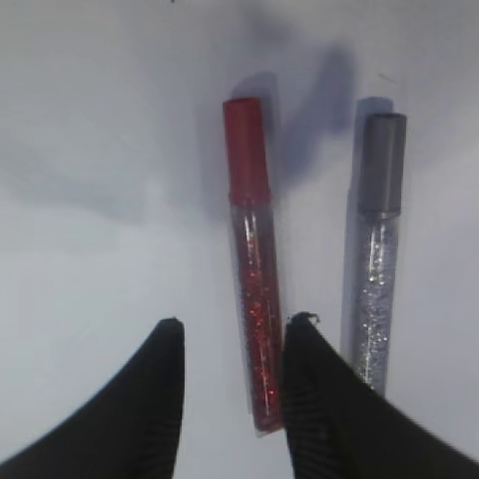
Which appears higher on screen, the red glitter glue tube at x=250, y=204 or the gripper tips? The red glitter glue tube at x=250, y=204.
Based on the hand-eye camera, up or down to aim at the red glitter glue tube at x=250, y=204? Up.
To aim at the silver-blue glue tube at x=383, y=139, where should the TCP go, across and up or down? 4.7 cm to the right / 4.2 cm up.
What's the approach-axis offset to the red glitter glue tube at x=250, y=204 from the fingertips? 5.1 cm.
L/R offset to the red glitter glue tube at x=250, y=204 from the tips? 0.5 cm to the right.
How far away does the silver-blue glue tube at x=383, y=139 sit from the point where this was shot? 15.4 cm.
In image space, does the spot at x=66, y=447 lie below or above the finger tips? Below.
